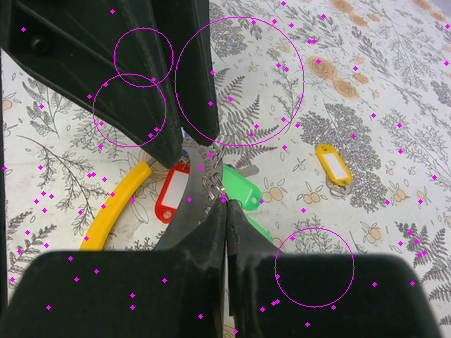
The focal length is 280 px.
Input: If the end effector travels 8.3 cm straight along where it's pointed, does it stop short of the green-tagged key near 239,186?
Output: no
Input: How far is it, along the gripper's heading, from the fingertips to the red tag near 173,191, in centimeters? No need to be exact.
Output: roughly 4 cm
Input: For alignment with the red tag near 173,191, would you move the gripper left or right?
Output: left
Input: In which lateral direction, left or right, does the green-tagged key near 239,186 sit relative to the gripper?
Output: right
